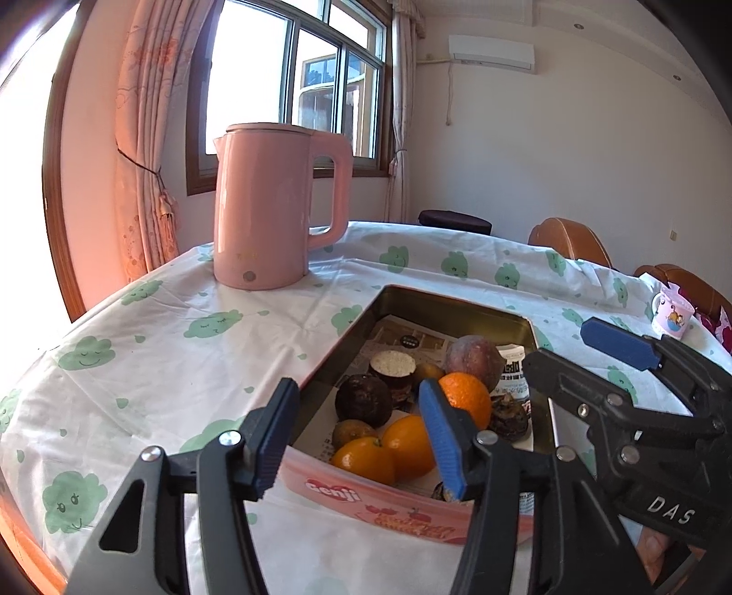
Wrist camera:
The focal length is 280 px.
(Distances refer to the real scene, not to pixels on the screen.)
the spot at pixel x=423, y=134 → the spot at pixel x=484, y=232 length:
1.12 m
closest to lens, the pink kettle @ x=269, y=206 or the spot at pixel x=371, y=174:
The pink kettle @ x=269, y=206
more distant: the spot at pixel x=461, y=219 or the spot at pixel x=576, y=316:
The spot at pixel x=461, y=219
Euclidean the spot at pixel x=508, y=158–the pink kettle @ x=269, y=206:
2.47 m
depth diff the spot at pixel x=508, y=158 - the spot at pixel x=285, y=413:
1.81 m
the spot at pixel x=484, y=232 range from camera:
1.91 m
